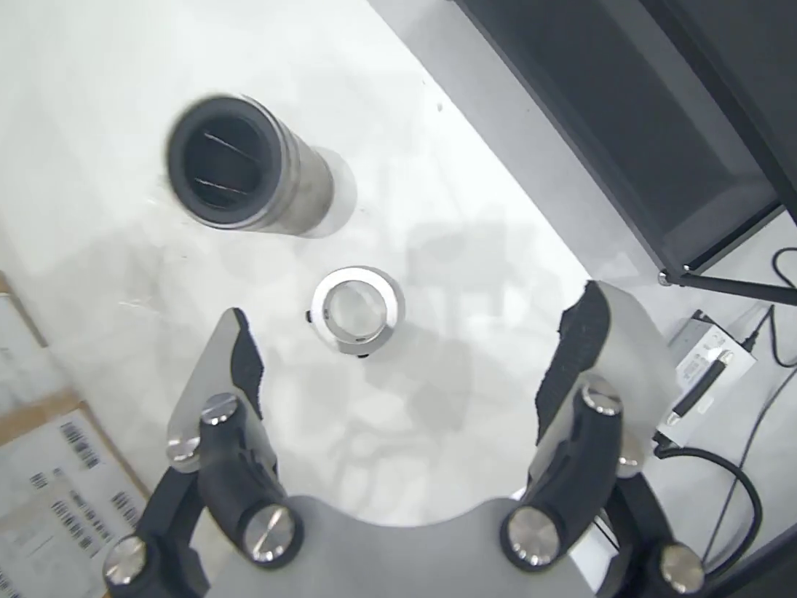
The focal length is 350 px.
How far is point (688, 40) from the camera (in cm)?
32.0
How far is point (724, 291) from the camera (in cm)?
53.7
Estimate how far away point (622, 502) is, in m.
0.07
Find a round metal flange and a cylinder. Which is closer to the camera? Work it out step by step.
Round metal flange: pixel (360, 344), depth ≈ 19.4 cm
Cylinder: pixel (238, 168), depth ≈ 16.2 cm
Compare the depths: 16.2 < 19.4
Closer to the camera: cylinder
